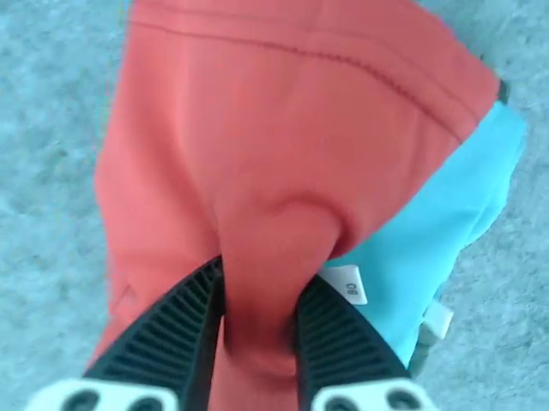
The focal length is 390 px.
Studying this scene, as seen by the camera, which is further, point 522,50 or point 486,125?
point 522,50

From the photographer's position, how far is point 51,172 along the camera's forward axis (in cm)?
22.3

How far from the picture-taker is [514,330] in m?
0.245

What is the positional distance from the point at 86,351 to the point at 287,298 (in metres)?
0.188

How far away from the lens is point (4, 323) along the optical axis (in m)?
0.238

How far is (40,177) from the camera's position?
22.3 cm

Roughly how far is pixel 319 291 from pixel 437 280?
80 millimetres

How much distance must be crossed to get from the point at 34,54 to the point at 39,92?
0.021 metres

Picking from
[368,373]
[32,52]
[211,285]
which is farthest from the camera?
[32,52]

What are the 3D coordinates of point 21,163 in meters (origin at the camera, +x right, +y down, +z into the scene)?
(-0.149, -0.025, 0.222)

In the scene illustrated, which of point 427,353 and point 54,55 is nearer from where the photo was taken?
point 54,55

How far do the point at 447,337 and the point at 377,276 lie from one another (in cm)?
11.8

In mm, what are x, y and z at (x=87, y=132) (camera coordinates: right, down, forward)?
(-111, -42, 219)

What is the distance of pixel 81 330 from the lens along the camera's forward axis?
24.0 centimetres

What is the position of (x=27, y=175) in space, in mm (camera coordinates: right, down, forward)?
(-147, -18, 223)

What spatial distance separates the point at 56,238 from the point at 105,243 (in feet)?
0.095

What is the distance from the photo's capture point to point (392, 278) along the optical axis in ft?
0.540

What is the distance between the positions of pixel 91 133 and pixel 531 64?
250 mm

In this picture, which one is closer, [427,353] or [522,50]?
[522,50]

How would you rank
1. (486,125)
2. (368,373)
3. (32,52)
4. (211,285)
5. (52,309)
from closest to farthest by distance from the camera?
(368,373) < (211,285) < (486,125) < (32,52) < (52,309)

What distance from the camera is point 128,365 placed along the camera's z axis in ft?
0.272

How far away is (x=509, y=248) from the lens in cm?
23.6

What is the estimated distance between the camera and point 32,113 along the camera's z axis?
0.711 feet
